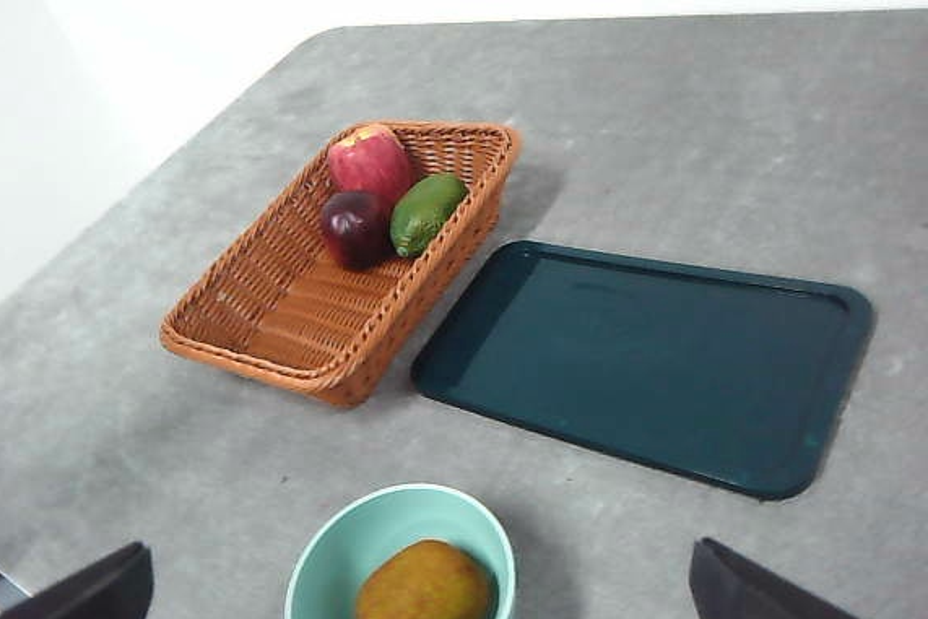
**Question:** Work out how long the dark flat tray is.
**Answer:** 27.3 centimetres

